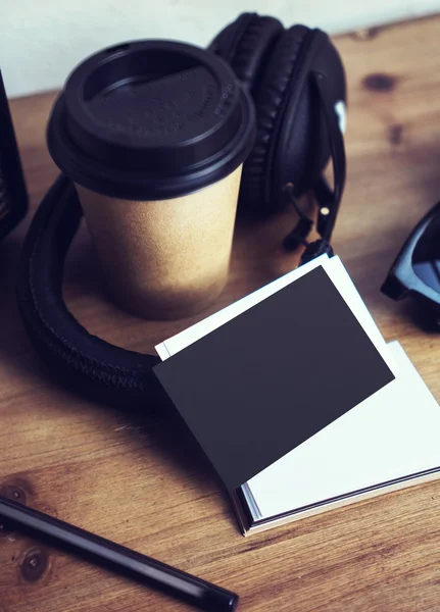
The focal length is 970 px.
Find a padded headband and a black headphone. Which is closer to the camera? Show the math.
Padded headband: pixel (62, 326), depth: about 41.1 cm
Black headphone: pixel (265, 185), depth: about 45.8 cm
Depths: 41.1 < 45.8
Closer to the camera: padded headband
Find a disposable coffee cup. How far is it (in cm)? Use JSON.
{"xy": [155, 169], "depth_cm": 37.6}
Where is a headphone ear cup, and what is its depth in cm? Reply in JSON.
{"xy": [273, 121], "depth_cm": 44.5}
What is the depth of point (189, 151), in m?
0.374
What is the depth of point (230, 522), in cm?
40.0
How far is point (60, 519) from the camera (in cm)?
39.8
